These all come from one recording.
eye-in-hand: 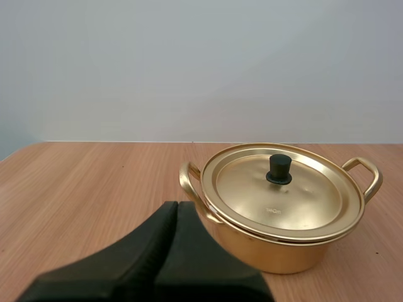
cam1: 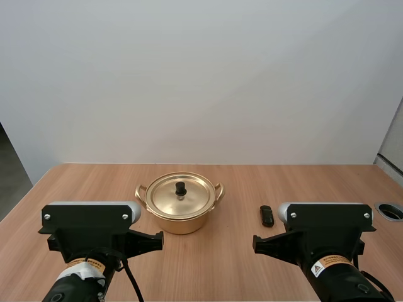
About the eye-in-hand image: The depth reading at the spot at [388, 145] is 50.1 cm.
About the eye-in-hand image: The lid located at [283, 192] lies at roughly 24.8 cm from the camera.
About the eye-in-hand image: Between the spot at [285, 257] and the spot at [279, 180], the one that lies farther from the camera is the spot at [279, 180].
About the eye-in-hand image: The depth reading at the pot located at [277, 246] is 20.6 cm.
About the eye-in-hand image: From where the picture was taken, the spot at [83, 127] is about 48.3 cm away.
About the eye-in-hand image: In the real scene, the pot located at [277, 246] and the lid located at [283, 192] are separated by 5.9 cm, point to point.
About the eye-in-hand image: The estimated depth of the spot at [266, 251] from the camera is 22.0 cm.
